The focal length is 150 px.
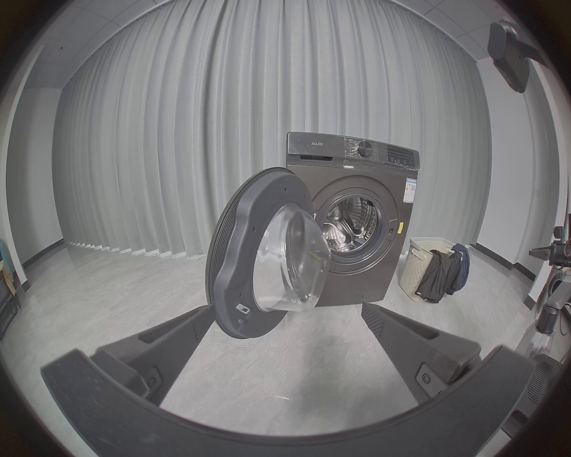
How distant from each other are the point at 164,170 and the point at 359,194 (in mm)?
1350

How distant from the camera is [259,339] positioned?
608mm

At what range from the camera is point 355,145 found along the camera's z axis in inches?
20.08

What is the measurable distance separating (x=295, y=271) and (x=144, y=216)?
1548mm

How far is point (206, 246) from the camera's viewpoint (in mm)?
1192

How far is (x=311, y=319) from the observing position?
71.4 cm

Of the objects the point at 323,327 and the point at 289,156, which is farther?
the point at 323,327

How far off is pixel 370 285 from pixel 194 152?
1.42 m

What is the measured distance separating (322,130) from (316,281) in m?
1.04

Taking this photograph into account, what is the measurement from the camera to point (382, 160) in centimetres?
51.8

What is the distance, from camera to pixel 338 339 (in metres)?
0.60

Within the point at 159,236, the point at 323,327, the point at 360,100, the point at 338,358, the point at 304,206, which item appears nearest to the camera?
the point at 304,206

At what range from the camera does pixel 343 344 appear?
568 millimetres

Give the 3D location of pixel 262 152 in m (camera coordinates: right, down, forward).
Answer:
(-0.164, -0.540, 1.033)

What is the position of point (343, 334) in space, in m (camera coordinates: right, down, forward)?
(0.275, 0.505, 0.622)

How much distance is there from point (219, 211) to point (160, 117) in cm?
91.4

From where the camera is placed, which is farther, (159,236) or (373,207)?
(159,236)

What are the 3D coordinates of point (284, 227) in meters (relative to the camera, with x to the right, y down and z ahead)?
(-0.002, -0.002, 0.319)

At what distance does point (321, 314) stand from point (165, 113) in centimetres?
174.8

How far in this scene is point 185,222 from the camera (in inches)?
44.32

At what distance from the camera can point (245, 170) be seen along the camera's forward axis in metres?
1.04

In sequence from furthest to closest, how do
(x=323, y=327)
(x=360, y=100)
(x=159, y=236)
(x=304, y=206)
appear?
(x=159, y=236) > (x=360, y=100) > (x=323, y=327) > (x=304, y=206)

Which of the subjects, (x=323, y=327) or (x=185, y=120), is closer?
(x=323, y=327)
